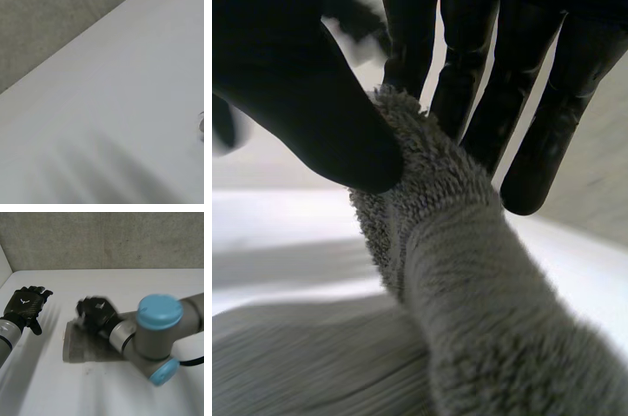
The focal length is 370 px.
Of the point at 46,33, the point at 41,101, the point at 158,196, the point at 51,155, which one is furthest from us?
the point at 46,33

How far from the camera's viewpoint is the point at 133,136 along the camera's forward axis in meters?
0.329

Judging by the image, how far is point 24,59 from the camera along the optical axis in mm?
669

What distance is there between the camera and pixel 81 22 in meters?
0.694

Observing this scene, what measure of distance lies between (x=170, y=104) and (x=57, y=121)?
5.96 inches

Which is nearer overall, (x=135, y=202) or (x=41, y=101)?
(x=135, y=202)

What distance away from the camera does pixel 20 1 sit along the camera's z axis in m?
0.638

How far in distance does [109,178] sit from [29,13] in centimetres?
43.7

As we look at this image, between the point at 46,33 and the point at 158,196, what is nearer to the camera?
the point at 158,196

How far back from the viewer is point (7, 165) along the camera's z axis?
0.411 m

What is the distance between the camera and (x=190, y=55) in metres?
0.398

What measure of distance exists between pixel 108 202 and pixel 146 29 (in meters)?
0.307

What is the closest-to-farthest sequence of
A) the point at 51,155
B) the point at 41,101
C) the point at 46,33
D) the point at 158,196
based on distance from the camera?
the point at 158,196
the point at 51,155
the point at 41,101
the point at 46,33

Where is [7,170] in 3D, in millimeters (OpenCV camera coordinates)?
(-104, 75, 403)

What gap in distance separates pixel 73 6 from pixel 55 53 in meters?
0.097

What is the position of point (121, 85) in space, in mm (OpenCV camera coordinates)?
(22, -19, 421)

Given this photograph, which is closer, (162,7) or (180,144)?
(180,144)

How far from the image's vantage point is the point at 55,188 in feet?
1.081

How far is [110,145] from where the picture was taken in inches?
13.33

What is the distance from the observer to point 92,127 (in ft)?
1.246

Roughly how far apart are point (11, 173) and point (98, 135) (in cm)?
10.9

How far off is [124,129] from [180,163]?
0.274 feet

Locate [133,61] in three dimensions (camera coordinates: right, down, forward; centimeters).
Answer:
(4.0, -5.1, 45.7)
